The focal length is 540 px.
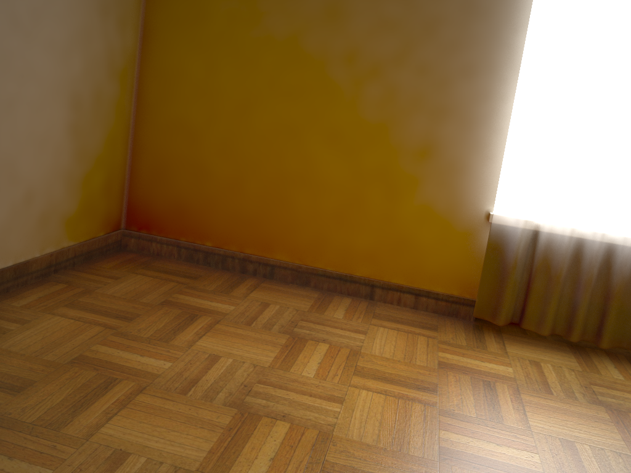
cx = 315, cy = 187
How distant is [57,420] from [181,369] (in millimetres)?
379

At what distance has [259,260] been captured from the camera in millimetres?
2514

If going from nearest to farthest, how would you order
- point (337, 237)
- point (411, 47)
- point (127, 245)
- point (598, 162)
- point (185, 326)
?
point (185, 326), point (598, 162), point (411, 47), point (337, 237), point (127, 245)

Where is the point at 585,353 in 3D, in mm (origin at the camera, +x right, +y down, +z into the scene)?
(1066, 656, 2153)

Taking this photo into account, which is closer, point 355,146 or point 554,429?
point 554,429

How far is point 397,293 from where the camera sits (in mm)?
2389

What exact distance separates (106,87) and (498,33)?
1652 mm

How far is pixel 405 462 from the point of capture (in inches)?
51.4

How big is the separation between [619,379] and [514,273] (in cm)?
51

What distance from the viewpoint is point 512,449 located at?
1420 mm

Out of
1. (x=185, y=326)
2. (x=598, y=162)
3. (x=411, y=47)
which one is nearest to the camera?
(x=185, y=326)

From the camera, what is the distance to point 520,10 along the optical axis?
2161 millimetres

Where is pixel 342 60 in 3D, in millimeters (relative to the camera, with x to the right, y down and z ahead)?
(115, -547, 2336)

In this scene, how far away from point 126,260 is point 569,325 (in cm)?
192

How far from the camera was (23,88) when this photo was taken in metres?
1.88

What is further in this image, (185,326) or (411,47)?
(411,47)

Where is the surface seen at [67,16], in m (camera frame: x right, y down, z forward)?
(-0.93, -0.64, 2.03)

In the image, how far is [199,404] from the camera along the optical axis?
56.2 inches

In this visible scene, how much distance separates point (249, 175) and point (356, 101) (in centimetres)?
59

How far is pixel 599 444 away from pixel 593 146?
1070 mm

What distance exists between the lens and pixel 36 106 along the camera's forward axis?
196cm

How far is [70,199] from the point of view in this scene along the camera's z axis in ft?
7.32

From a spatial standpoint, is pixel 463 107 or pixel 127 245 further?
pixel 127 245
